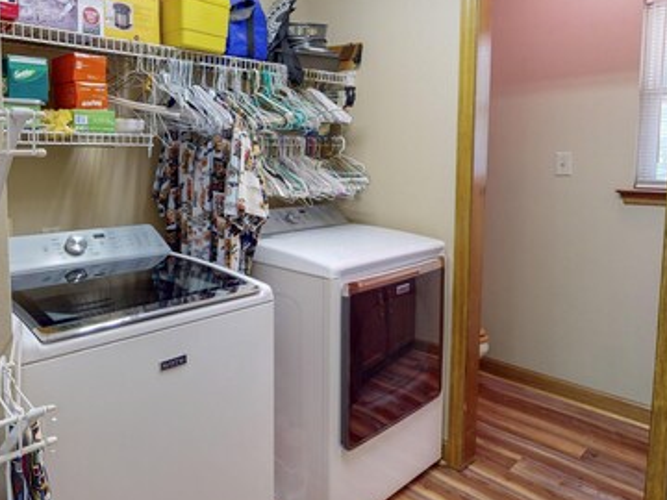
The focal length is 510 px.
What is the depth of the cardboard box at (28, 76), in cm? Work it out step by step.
Endpoints: (25, 55), (25, 101)
Actual span: about 13.7 cm
Span in pixels = 101 - 55 = 46 px
Depth = focal length * actual span / span in pixels = 510 * 13.7 / 46 = 151.9 cm
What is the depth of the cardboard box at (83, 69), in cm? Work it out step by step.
Endpoints: (51, 67), (108, 67)
Actual span: about 18.4 cm
Span in pixels = 108 - 51 = 57 px
Depth = focal length * actual span / span in pixels = 510 * 18.4 / 57 = 164.6 cm
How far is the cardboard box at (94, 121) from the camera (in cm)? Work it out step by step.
Endpoints: (72, 122), (116, 122)
Actual span: about 14.0 cm
Span in pixels = 116 - 72 = 44 px
Depth = focal length * actual span / span in pixels = 510 * 14.0 / 44 = 162.3 cm
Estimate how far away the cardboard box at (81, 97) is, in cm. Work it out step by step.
Endpoints: (53, 94), (108, 94)
Actual span: about 18.1 cm
Span in pixels = 108 - 53 = 55 px
Depth = focal length * actual span / span in pixels = 510 * 18.1 / 55 = 167.8 cm
